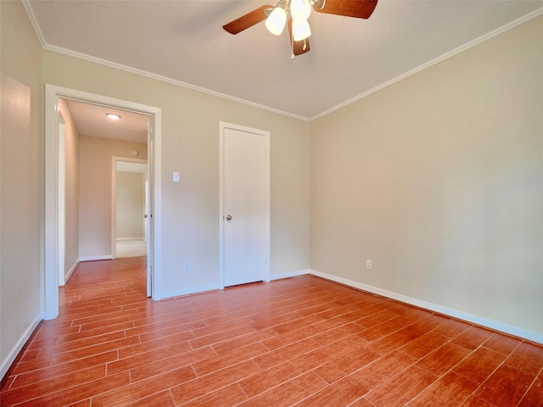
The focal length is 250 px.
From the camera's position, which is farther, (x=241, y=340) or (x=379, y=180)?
(x=379, y=180)

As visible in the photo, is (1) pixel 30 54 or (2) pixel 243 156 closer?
(1) pixel 30 54

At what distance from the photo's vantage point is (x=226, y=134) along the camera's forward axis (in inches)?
130

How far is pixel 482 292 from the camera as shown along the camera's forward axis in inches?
86.1

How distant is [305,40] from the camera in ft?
5.94

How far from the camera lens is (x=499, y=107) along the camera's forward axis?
2.10 meters

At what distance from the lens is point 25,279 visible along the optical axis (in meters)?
1.91

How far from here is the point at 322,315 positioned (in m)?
2.45

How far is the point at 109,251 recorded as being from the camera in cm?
515

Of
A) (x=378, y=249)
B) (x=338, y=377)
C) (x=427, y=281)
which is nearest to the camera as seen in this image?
(x=338, y=377)

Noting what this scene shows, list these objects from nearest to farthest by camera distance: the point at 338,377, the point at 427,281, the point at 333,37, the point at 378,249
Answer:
the point at 338,377, the point at 333,37, the point at 427,281, the point at 378,249

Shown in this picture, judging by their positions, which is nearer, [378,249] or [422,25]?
[422,25]

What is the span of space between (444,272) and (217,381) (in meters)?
2.27

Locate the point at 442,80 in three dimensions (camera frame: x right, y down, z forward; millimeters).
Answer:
(1699, -1227, 2455)

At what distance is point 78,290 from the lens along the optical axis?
3141mm

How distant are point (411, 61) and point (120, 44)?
2.82 meters

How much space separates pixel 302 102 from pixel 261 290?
8.63 ft

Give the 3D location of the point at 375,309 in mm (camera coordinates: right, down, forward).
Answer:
(1082, 1108, 2570)

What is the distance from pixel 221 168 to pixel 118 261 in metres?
3.37

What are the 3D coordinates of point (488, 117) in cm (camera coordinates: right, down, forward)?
(189, -75, 216)

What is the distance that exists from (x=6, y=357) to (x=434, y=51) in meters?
4.08

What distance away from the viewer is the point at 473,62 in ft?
7.37

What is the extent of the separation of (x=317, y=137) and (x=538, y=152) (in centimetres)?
253
